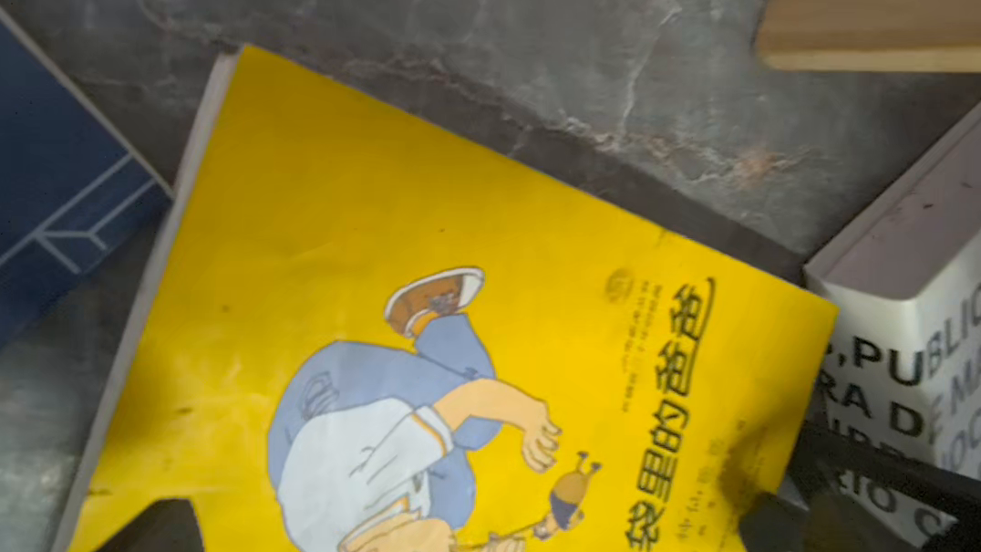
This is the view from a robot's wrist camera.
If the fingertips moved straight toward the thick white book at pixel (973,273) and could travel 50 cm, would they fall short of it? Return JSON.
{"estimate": false}
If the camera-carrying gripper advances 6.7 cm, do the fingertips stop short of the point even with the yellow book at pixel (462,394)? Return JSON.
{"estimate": false}
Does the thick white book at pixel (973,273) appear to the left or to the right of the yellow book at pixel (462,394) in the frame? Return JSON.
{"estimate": "right"}
